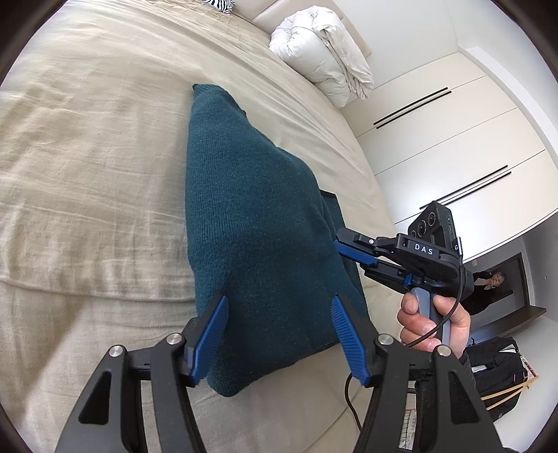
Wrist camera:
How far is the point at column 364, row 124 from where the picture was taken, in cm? Somewhere near 189.3 cm.
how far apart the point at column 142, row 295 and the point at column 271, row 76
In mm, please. I'd say 673 mm.
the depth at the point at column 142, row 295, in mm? Depth: 124 mm.
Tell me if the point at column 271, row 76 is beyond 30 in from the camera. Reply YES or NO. NO.
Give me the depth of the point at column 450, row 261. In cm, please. Close to 16.6 cm.
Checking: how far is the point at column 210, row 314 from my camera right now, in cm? Maybe 9.8 cm.
